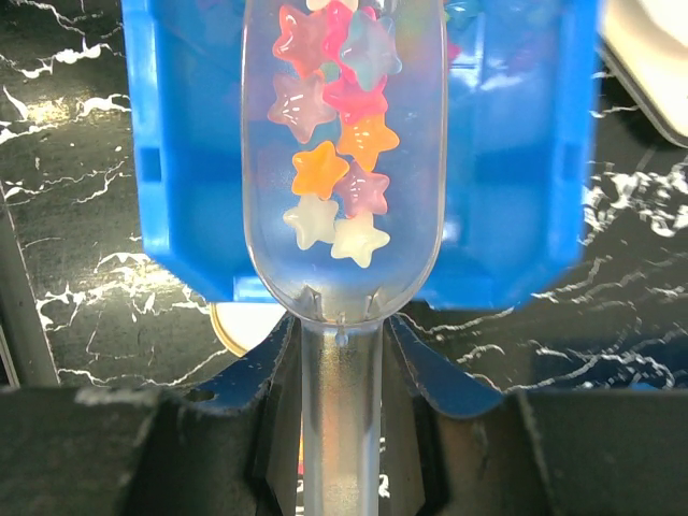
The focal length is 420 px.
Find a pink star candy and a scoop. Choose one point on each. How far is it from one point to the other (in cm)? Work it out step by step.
Pink star candy: pixel (361, 188), depth ≈ 11.8 cm
Scoop: pixel (345, 80), depth ≈ 11.3 cm
Gap across the image ≈ 2.9 cm
Depth gap = 11.8 − 11.3 = 0.5 cm
Straight-line distance = √(gap across the image² + depth gap²) = √(2.9² + 0.5²) = 2.9 cm
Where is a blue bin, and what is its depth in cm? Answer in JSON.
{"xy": [189, 117], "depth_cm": 15.9}
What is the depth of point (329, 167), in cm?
11.7
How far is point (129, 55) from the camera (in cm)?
13.9
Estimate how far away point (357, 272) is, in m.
0.123
